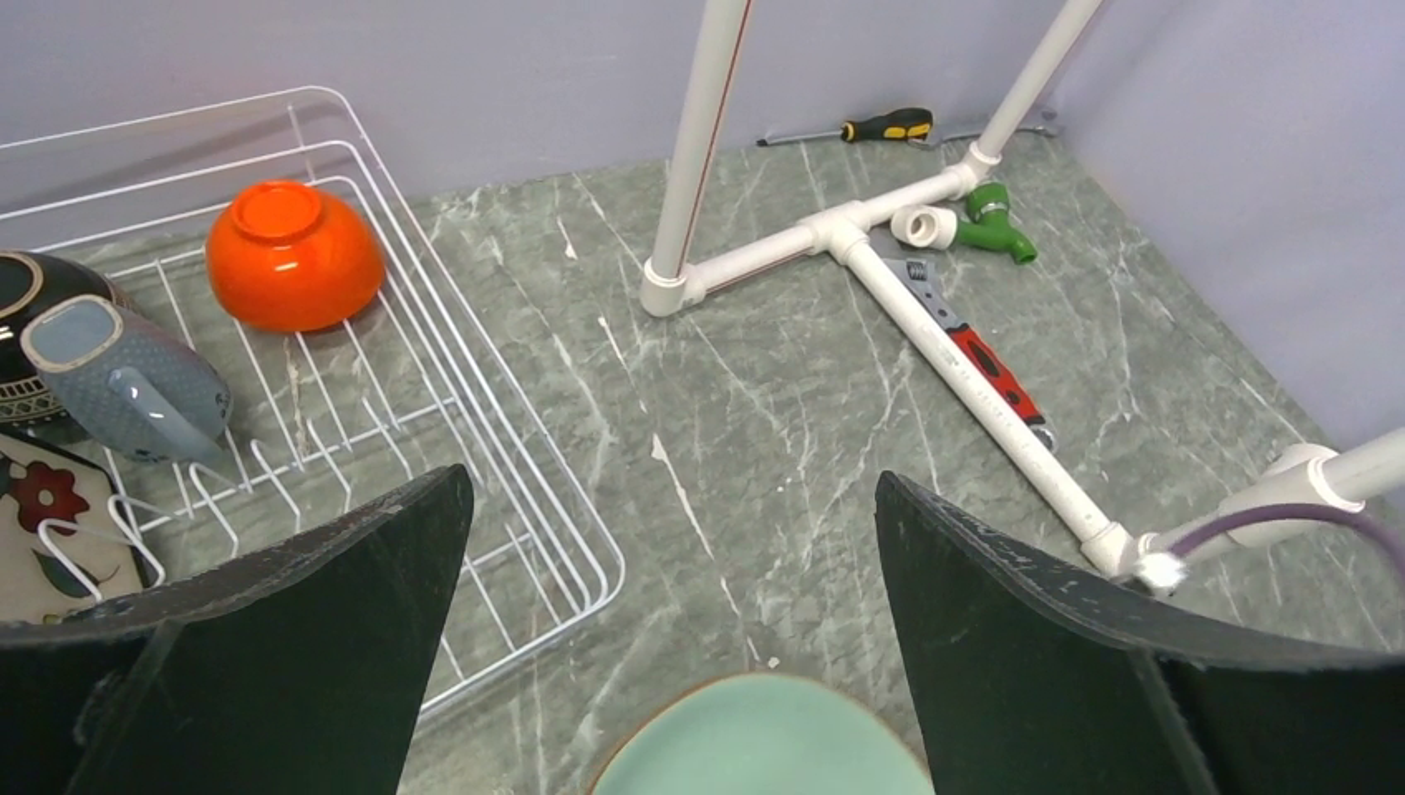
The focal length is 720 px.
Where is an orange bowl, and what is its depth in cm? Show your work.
Pixel: (295, 264)
Edge pixels: (294, 183), (294, 330)
Apparent span = 330 - 183 = 147 px
True span ≈ 9.7 cm
Distance = focal length · true span / apparent span = 720 · 9.7 / 147 = 47.5 cm
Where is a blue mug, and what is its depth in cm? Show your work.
Pixel: (143, 393)
Edge pixels: (92, 435), (163, 332)
Apparent span = √((163 - 92)² + (435 - 332)²) = 125 px
True span ≈ 6.8 cm
Distance = focal length · true span / apparent span = 720 · 6.8 / 125 = 39.2 cm
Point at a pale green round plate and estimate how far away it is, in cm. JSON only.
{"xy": [767, 736], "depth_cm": 31.8}
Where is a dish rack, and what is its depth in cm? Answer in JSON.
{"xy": [378, 398], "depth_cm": 49.2}
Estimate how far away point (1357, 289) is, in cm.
62.8
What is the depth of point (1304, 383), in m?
0.68
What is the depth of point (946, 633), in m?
0.10
